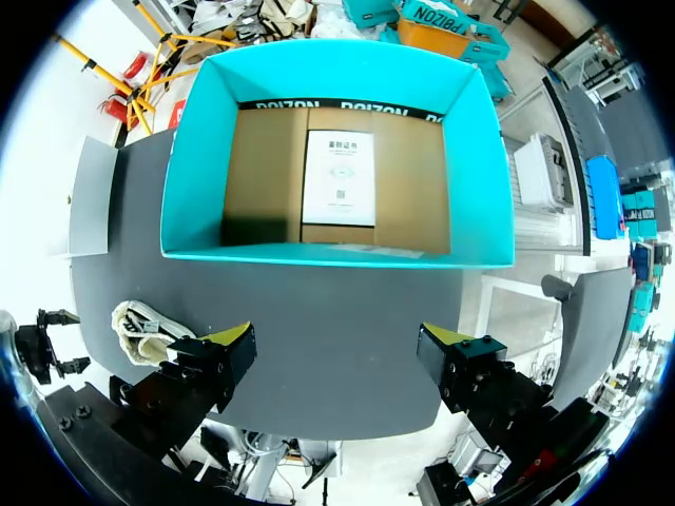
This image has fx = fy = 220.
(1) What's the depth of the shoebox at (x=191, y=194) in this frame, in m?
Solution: I'd say 0.24 m.
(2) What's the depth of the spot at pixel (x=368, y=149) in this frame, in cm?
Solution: Roughly 34 cm from the viewpoint.
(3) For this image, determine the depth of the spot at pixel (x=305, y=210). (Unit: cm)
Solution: Approximately 34 cm.
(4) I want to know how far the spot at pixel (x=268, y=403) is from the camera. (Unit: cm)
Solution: Roughly 35 cm from the viewpoint.
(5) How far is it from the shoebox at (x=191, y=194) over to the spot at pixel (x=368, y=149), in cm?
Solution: ~28 cm
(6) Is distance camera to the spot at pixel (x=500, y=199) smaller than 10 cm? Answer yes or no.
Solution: no
